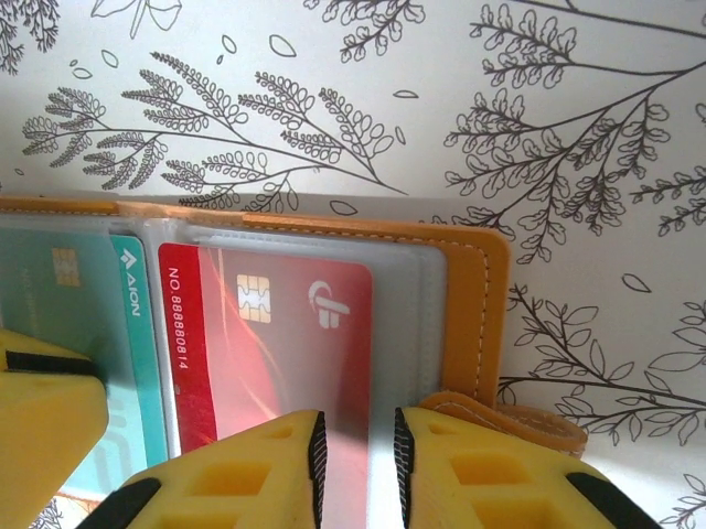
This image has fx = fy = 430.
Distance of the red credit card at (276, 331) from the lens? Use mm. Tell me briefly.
Looks like 98 mm.
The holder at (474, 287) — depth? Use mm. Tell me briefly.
Looks like 87 mm.
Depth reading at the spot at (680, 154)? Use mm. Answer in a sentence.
It's 75 mm away.
